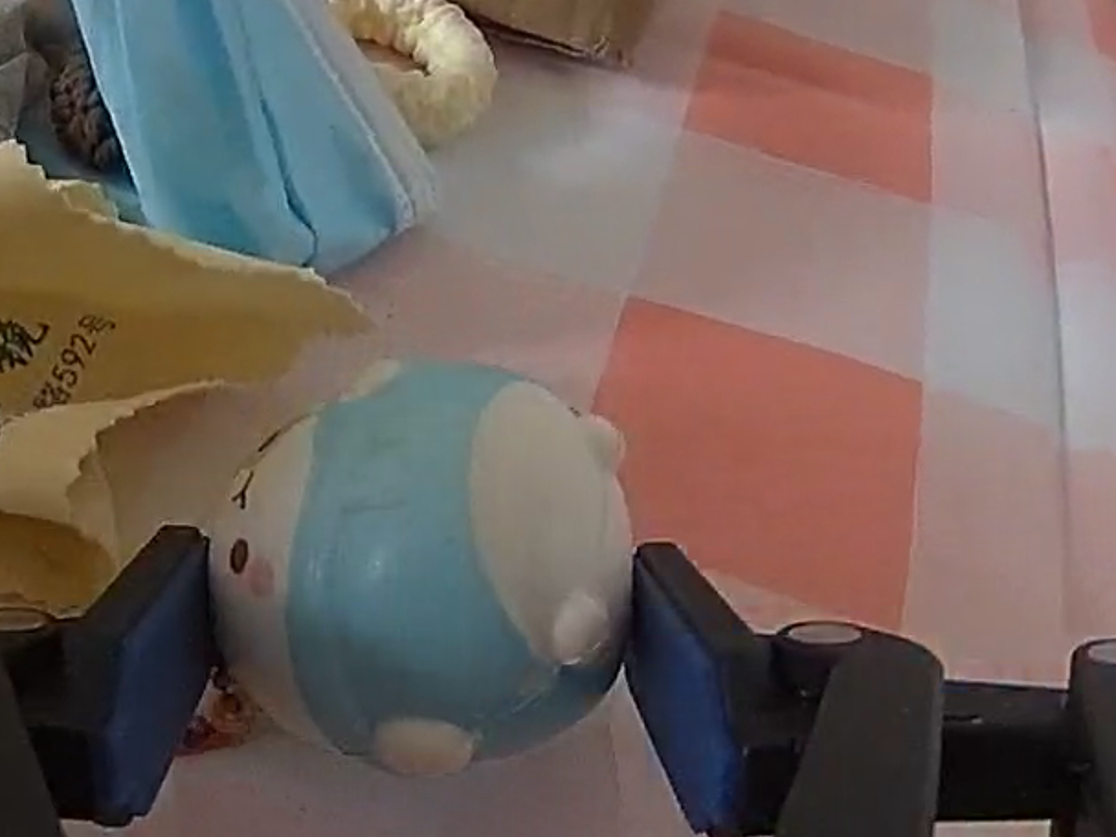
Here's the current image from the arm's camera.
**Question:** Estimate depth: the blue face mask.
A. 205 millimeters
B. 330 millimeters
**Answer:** A

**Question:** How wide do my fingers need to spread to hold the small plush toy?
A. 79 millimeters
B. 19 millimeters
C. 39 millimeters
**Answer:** C

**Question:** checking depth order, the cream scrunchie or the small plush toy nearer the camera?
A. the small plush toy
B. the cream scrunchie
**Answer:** A

